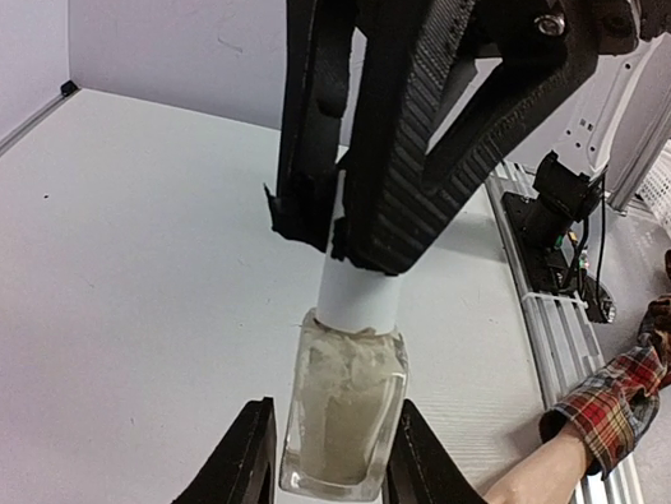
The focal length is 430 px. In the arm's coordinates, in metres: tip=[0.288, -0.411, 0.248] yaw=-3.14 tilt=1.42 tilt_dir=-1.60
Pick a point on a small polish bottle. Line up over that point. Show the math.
Small polish bottle: at (351, 359)
Going straight down, the gripper lands at: (334, 414)
Gap right in the image ≈ -0.004 m
Gap up in the image ≈ -0.006 m (as if seen from straight overhead; perspective puts the point's pixel above the landing spot)
Image right, in the arm's axes = (cos(yaw), sin(yaw)) = (cos(-3.14), sin(-3.14)) = (-1.000, -0.002)
Image up, in the arm's axes = (-sin(yaw), cos(yaw)) = (0.002, -1.000)
Move = gap right × image right + gap up × image up = -0.004 × (-1.000, -0.002) + (-0.006) × (0.002, -1.000) = (0.004, 0.006) m
Target = tip + move = (0.288, -0.411) + (0.004, 0.006) = (0.292, -0.405) m
Distance to move = √(0.004² + 0.006²) = 0.007 m
Already lined up (within 0.02 m)? 0.007 < 0.02, so yes
